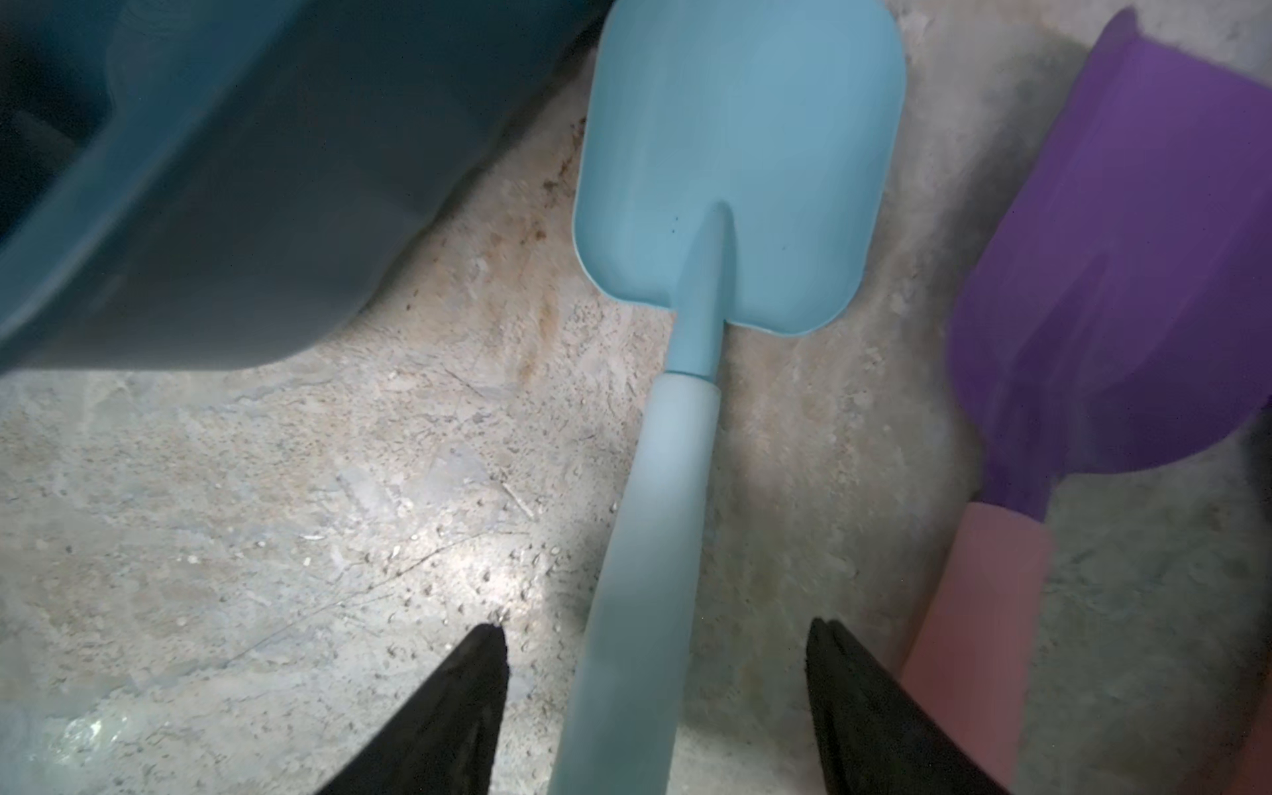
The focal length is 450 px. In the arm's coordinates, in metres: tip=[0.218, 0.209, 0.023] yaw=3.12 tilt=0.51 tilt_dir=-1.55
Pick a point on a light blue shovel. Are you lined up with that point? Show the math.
Light blue shovel: at (737, 163)
Spot straight below the gripper: (647, 609)
Offset right in the image ~ 0.022 m
Offset up in the image ~ 0.108 m
Image right, in the arm's axes = (cos(yaw), sin(yaw)) = (cos(3.12), sin(3.12)) = (-1.000, 0.022)
Image up, in the arm's axes = (-sin(yaw), cos(yaw)) = (-0.022, -1.000)
Move = offset right * image right + offset up * image up = 0.022 * (-1.000, 0.022) + 0.108 * (-0.022, -1.000) = (-0.024, -0.108) m
New position = tip + move = (0.218, 0.209) + (-0.024, -0.108) = (0.194, 0.101) m
Length of the move = sqrt((-0.024)**2 + (-0.108)**2) = 0.111 m
Lined up (within 0.02 m)? 0.111 >= 0.02, so no
